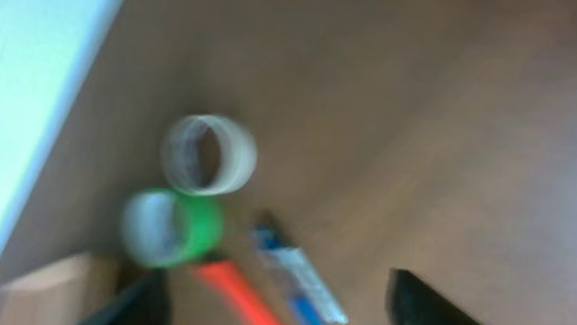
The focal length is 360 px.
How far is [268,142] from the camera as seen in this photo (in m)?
0.388

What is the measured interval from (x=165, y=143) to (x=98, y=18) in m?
0.215

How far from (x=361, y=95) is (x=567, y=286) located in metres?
0.226

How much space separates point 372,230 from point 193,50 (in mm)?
296

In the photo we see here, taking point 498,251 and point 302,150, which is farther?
point 302,150

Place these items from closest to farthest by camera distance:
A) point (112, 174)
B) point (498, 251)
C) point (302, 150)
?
1. point (498, 251)
2. point (302, 150)
3. point (112, 174)

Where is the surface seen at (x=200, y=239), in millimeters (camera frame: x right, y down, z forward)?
(-97, 84, 390)

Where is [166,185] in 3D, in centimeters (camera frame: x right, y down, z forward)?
(-15.7, 2.9, 45.5)

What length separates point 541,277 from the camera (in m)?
0.284

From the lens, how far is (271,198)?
15.29 inches

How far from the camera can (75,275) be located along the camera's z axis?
1.573 ft

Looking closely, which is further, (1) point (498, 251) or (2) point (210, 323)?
(2) point (210, 323)

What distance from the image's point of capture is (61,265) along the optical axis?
0.492m

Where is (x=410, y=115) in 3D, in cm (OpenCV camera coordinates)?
(11.1, -4.3, 32.4)

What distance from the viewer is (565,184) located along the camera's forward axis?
0.276 metres

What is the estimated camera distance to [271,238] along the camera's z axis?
388 mm

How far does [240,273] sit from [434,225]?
8.52 inches

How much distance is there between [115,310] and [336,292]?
31.8 cm

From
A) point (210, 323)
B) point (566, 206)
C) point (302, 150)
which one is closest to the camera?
point (566, 206)

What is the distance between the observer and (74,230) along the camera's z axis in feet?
1.776

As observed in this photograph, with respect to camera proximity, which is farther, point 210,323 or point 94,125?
point 94,125

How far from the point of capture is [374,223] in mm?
341

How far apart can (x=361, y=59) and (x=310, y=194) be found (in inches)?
5.62
